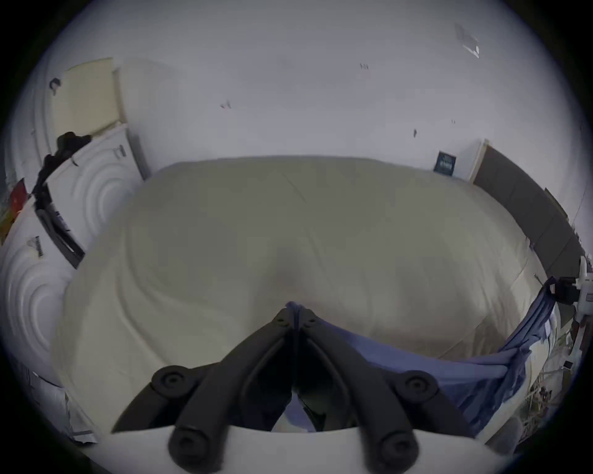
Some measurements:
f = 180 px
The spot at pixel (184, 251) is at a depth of 346 mm.
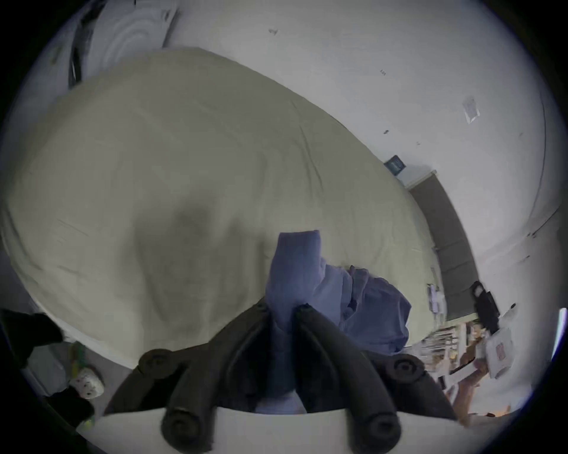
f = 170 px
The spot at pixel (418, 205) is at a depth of 1085 mm.
